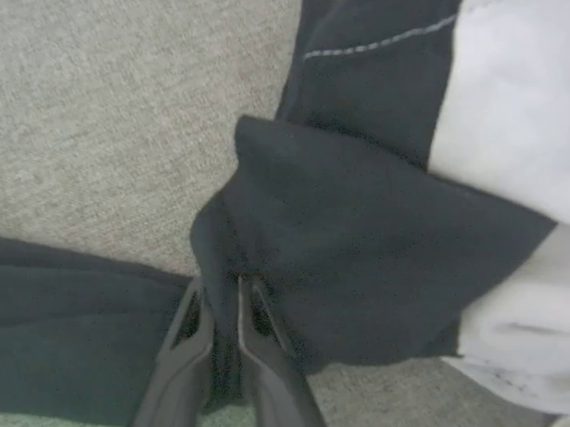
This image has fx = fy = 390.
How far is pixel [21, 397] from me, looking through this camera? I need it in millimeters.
89 mm.
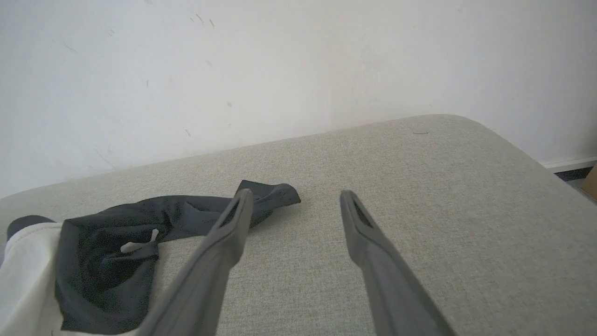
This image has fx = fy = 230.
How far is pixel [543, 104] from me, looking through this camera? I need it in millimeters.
478 mm.
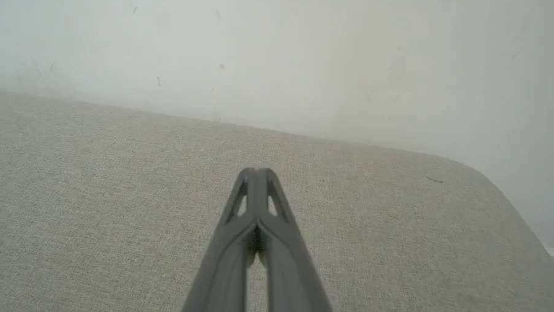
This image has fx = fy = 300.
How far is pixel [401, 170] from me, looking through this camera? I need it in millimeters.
416 mm.
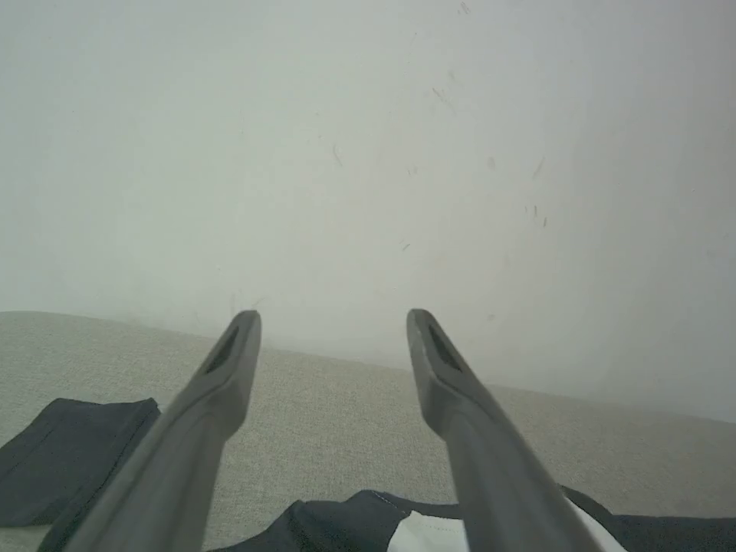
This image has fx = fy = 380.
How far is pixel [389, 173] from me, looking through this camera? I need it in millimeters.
486 mm.
